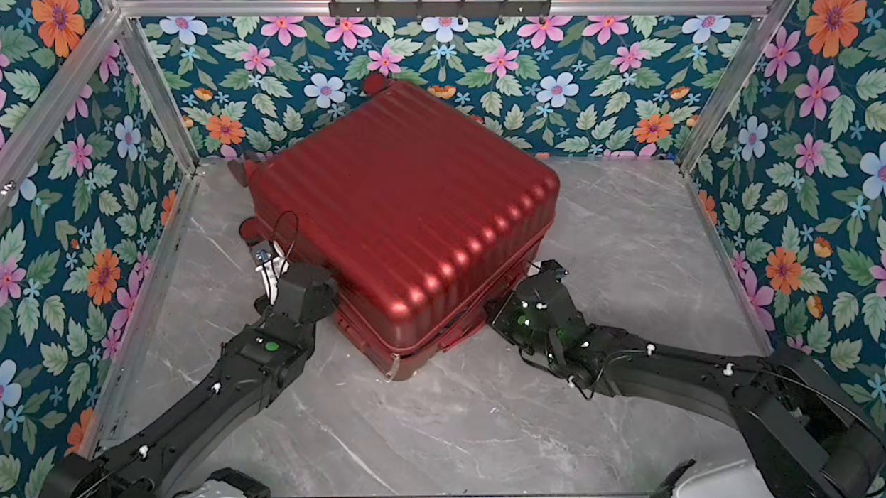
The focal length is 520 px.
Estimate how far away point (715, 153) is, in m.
1.166
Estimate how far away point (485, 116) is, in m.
1.171
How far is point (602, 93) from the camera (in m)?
1.123
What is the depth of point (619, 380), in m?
0.608
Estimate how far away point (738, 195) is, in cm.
107.9
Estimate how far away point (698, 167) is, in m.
1.234
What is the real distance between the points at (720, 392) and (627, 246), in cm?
59.6
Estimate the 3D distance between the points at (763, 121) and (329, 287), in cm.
89.5
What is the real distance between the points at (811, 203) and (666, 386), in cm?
55.3
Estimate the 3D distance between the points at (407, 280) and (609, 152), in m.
0.738
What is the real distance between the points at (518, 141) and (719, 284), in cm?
50.8
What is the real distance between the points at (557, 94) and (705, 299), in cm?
50.4
